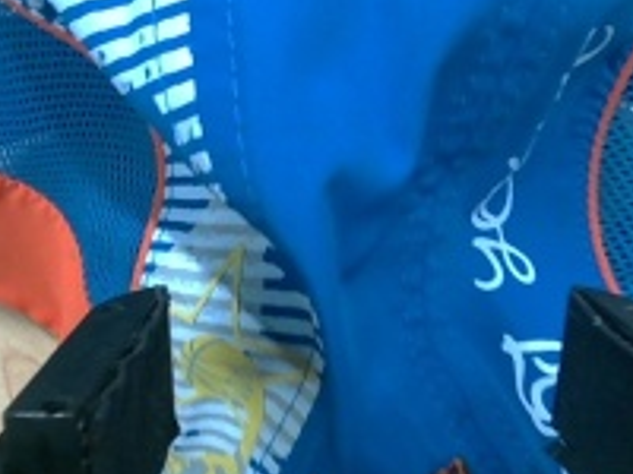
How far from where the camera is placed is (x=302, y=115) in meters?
0.095

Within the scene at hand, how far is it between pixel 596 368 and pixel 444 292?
0.031 m

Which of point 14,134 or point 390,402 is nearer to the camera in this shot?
point 390,402

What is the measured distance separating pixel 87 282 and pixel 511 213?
86 millimetres

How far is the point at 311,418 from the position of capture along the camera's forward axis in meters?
0.104

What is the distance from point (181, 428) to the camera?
0.119m

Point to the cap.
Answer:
(384, 197)

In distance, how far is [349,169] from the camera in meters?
0.095

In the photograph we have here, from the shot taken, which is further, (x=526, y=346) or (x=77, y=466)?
(x=526, y=346)

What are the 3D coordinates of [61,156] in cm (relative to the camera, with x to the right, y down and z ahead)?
(-5.2, -1.6, 14.0)

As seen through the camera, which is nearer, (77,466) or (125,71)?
(77,466)

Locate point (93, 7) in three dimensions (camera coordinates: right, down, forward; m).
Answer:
(-0.032, -0.033, 0.102)

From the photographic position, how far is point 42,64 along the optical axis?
12.9 centimetres

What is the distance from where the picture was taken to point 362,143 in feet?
0.315

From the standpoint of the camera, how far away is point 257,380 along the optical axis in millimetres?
110

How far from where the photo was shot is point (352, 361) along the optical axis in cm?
9.9

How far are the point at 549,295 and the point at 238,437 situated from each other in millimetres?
58
